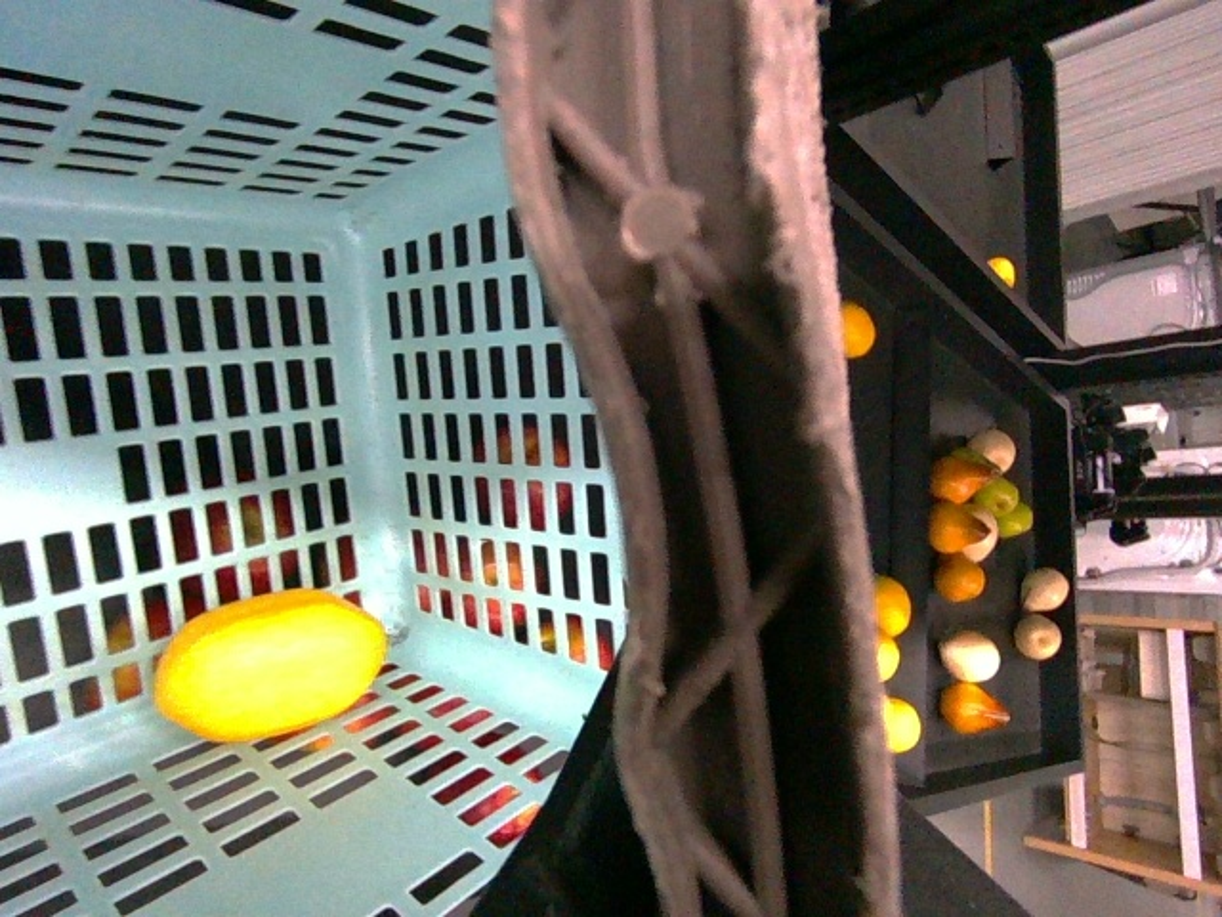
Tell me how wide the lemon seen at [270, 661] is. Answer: 5.3cm
